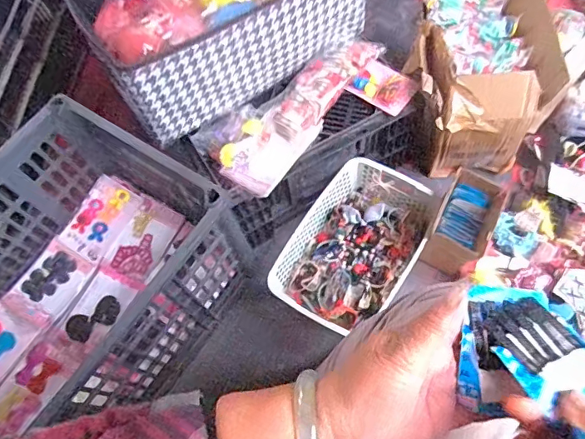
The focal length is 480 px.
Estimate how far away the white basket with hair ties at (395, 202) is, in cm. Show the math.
Opposite edges: (400, 172), (309, 319)
Physical size: about 30.0 cm
Size in the image = sqrt((400 - 309)^2 + (319 - 172)^2) = 173 px
Depth = focal length * physical size / size in the image = 480 * 30.0 / 173 = 83.2 cm
